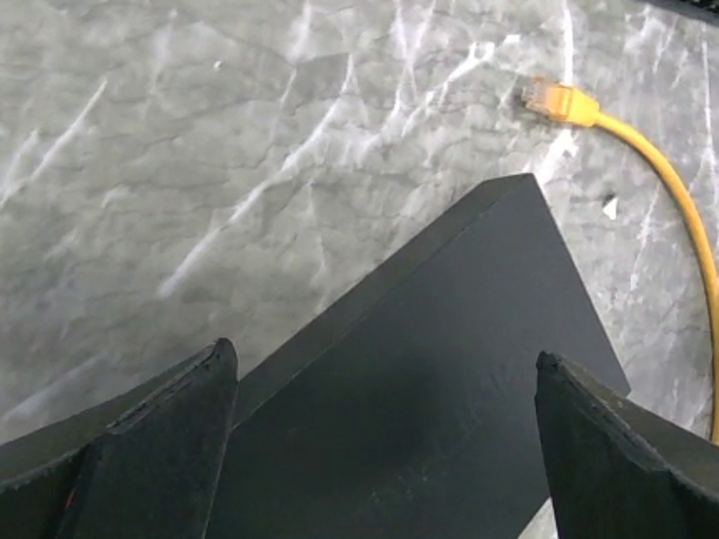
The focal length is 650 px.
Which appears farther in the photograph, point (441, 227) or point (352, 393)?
point (441, 227)

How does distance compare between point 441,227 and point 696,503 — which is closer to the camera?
point 696,503

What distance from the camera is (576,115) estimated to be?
0.251 metres

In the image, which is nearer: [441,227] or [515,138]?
[441,227]

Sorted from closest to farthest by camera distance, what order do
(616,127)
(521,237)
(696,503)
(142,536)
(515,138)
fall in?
(696,503) < (142,536) < (521,237) < (515,138) < (616,127)

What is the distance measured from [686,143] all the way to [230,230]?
9.48 inches

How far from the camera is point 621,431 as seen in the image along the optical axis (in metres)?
0.093

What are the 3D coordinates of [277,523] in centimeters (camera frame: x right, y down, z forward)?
(-2.1, 6.6, 17.0)

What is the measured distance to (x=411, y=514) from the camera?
192 millimetres

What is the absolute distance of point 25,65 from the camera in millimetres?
166

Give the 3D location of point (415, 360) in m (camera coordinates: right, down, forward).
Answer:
(0.017, 0.027, 0.193)

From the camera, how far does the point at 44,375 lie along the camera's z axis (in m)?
0.166

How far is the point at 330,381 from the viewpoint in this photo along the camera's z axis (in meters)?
0.178

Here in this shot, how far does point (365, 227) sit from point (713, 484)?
6.04 inches

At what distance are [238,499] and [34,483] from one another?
0.317 ft

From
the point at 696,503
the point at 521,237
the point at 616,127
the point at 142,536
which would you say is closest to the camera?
the point at 696,503

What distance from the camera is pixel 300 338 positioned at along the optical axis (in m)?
0.196

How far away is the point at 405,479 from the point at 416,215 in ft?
0.291

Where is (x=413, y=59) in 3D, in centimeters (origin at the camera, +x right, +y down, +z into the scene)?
(1.9, -7.3, 22.7)

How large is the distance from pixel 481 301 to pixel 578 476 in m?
0.100

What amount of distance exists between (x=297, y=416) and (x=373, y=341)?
30 mm

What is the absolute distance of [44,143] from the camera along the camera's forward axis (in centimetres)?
16.7

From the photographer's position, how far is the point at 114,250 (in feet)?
0.574
